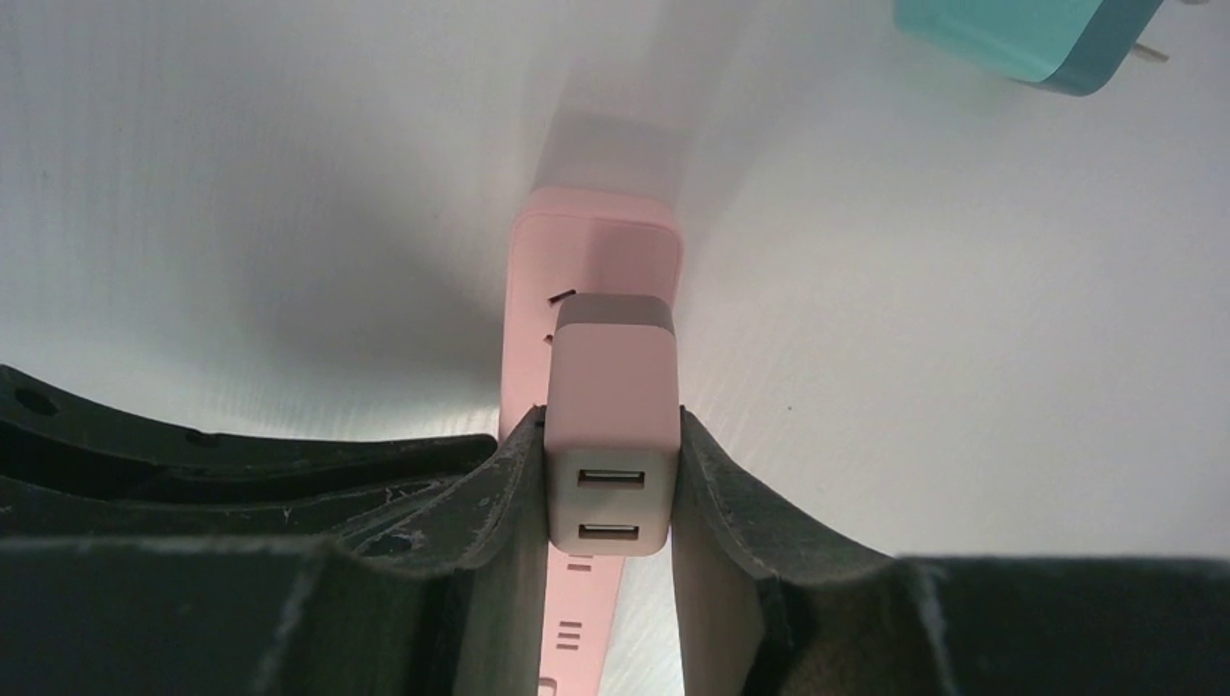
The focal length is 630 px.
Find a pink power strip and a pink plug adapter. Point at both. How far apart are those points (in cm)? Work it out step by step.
Pink power strip: pixel (595, 239), depth ≈ 15.3 cm
Pink plug adapter: pixel (612, 392), depth ≈ 12.0 cm
Gap across the image ≈ 3.5 cm
Depth gap = 15.3 - 12.0 = 3.3 cm
Total distance = √(gap across the image² + depth gap²) = √(3.5² + 3.3²) = 4.8 cm
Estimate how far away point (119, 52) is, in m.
0.155
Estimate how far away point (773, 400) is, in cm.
21.2
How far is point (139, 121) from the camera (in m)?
0.163
